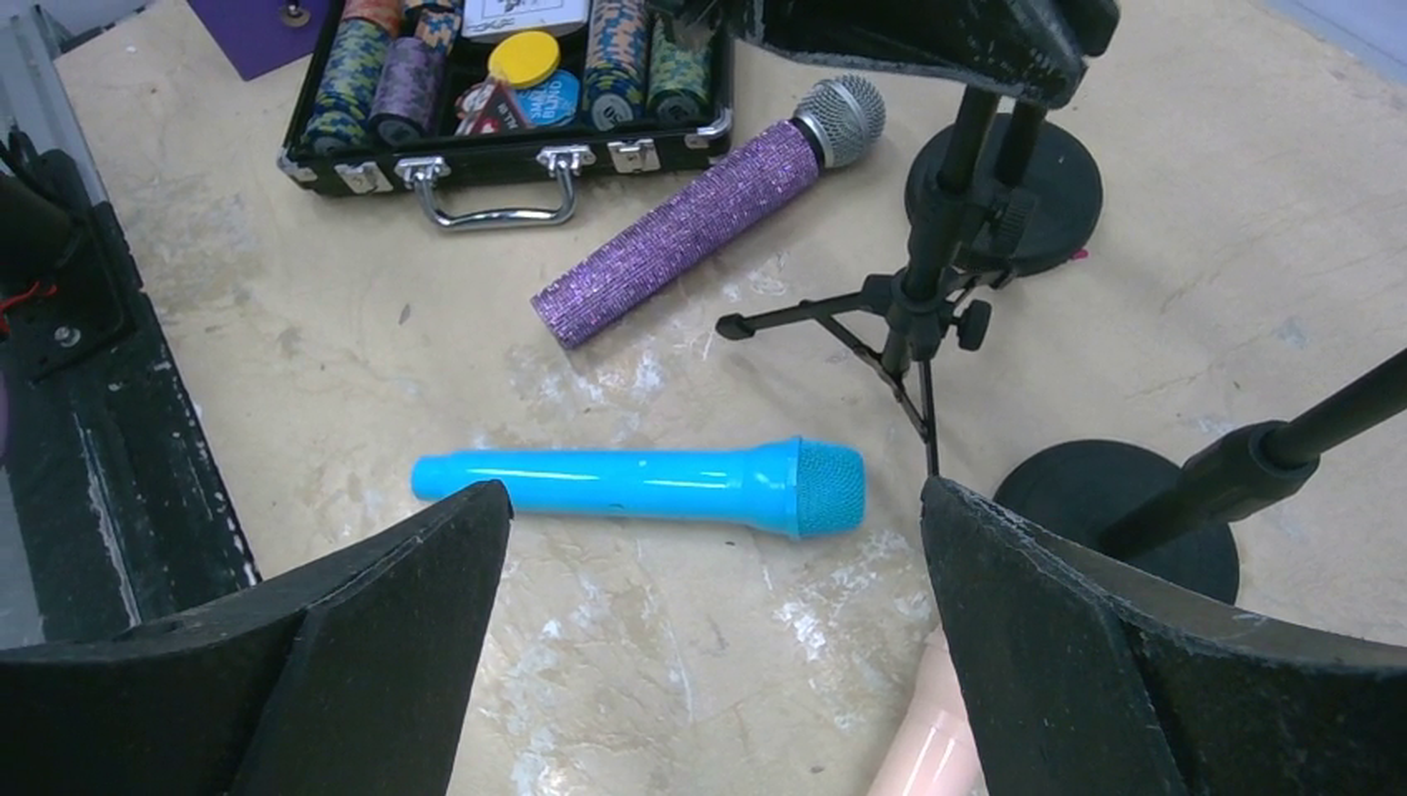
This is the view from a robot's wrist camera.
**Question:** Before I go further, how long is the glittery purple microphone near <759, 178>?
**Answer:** 23.3 cm.

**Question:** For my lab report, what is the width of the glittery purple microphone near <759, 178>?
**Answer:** 3.9 cm.

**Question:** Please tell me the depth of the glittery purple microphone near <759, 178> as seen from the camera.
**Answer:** 41.0 cm.

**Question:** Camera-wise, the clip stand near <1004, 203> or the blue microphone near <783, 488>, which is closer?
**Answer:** The clip stand.

